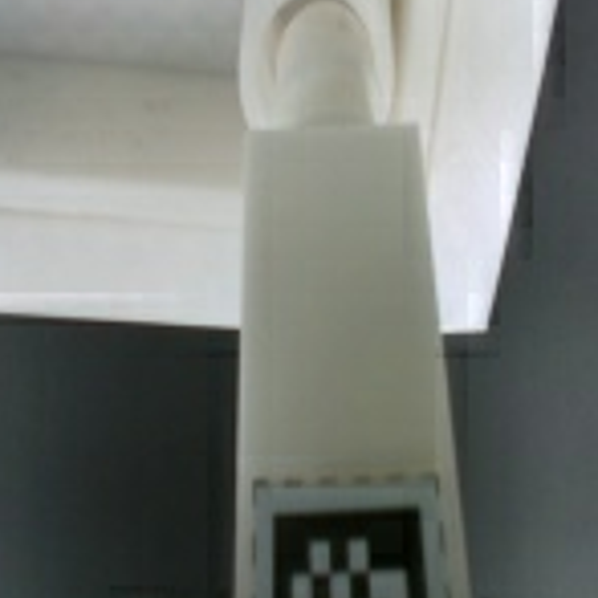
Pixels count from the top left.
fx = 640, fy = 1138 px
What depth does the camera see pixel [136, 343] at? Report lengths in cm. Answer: 22.2 cm
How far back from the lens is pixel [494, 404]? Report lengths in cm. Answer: 22.9 cm
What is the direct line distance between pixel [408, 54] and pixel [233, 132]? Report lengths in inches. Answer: 1.8 in
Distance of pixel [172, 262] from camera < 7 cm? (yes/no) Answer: no
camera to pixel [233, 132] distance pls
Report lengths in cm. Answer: 16.0 cm
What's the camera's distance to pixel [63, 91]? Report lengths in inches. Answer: 6.5 in
